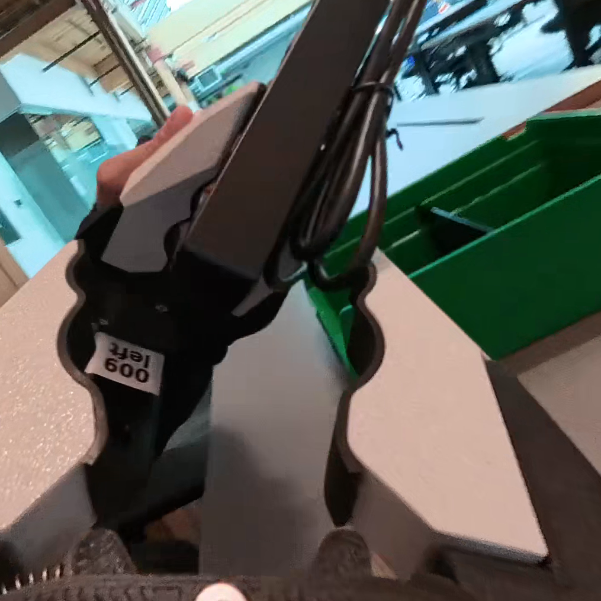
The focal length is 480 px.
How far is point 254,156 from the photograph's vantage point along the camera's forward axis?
0.121 metres

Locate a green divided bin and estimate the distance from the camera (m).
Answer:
(575,206), 0.352 m

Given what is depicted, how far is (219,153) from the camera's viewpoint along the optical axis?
14.1 cm

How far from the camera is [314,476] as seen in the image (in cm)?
37.6

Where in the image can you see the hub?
(323,83)

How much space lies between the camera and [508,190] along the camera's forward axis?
0.555 meters

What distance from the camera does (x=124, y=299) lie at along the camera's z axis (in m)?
0.221

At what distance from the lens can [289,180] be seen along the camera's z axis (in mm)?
122

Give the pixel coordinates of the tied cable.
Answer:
(360, 145)

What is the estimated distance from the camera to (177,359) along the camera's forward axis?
0.839ft

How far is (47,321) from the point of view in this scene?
0.292 feet
